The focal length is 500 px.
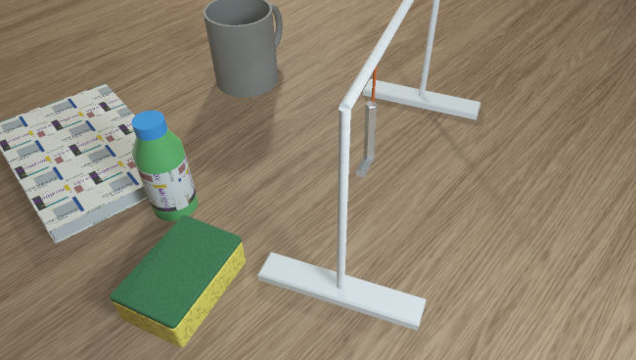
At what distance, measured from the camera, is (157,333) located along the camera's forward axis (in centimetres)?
44.5

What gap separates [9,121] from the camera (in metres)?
0.650

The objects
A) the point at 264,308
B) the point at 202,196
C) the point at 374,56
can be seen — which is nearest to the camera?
the point at 374,56

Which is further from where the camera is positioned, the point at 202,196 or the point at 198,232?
the point at 202,196

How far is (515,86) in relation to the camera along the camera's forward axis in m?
0.726

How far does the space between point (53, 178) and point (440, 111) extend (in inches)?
18.99

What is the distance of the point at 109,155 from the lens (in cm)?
60.2

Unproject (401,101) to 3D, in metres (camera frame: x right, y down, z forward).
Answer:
(0.116, -0.109, 0.693)

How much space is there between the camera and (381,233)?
1.750 feet

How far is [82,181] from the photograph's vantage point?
0.570 m

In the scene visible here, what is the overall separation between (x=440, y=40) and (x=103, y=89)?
517 millimetres

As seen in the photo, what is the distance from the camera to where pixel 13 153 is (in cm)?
60.7

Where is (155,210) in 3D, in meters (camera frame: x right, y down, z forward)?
(-0.175, 0.034, 0.549)

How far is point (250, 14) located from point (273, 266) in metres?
0.394

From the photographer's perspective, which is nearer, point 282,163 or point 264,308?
point 264,308

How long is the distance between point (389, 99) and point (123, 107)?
1.160 feet

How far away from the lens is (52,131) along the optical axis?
0.635 m
